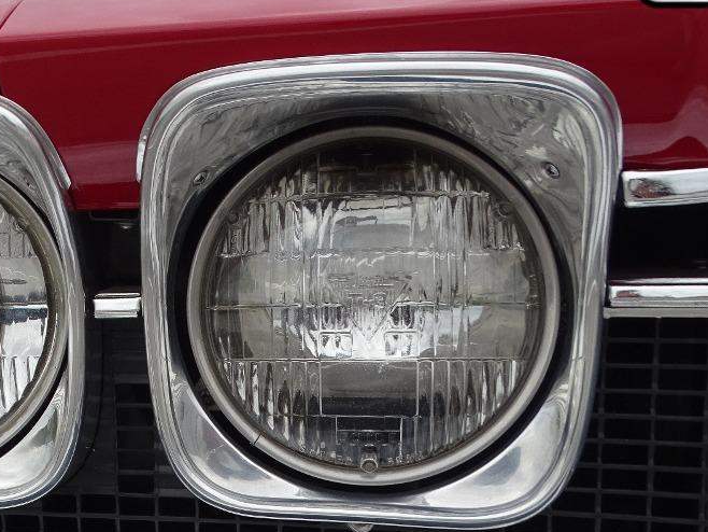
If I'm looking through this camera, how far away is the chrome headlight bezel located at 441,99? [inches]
approx. 27.2in

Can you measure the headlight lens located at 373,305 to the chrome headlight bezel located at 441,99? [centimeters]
approx. 9.4cm

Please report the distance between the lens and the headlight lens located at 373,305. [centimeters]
approx. 74.1cm

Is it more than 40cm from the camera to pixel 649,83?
yes

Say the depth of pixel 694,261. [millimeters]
approx. 733mm

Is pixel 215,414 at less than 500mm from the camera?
no

